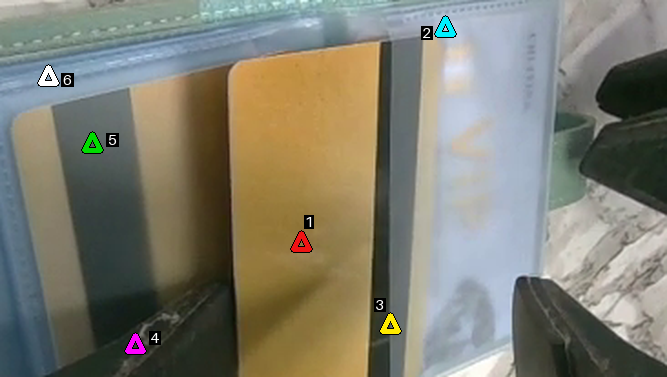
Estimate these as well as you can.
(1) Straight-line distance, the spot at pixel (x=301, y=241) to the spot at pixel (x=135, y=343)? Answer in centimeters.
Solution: 4.8
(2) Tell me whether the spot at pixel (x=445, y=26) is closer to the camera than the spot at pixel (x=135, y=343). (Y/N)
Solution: N
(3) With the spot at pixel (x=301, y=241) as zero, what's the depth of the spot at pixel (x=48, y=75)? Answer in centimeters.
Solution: -2.8
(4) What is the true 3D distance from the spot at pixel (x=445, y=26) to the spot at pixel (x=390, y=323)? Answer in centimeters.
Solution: 6.7
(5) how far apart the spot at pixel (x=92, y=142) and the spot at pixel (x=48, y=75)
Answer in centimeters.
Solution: 1.2
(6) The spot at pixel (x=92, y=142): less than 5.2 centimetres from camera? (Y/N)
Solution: N
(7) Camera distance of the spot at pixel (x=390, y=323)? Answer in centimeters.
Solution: 17.8
